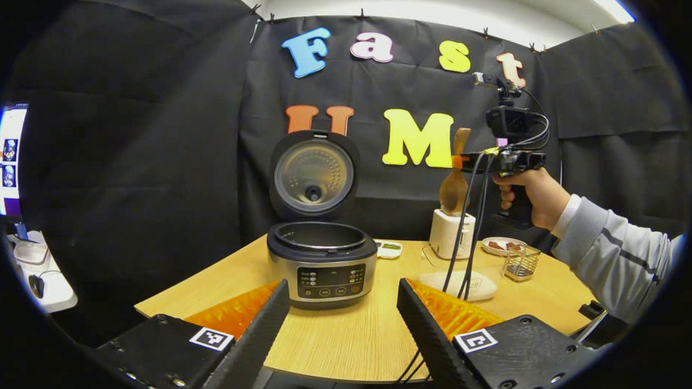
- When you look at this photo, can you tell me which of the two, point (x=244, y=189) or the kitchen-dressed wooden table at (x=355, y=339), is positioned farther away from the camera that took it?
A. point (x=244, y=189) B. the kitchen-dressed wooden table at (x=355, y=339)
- A
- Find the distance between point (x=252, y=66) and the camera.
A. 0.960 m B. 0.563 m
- A
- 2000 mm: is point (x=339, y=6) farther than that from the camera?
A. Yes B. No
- B
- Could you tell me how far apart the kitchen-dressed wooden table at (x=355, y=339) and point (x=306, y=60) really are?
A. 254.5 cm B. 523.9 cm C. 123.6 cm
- C
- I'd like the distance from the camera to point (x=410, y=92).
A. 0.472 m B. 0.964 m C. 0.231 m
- B
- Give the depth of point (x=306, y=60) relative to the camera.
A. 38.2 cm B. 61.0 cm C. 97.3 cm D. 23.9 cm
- C
